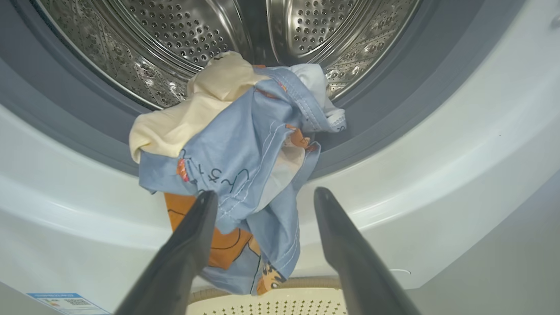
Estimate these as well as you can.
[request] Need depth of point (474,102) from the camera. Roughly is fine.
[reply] 7 inches
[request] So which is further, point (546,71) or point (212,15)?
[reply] point (212,15)
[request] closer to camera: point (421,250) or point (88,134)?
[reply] point (88,134)
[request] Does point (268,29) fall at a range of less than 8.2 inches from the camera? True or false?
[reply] false
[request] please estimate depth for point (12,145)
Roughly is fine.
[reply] 7 inches
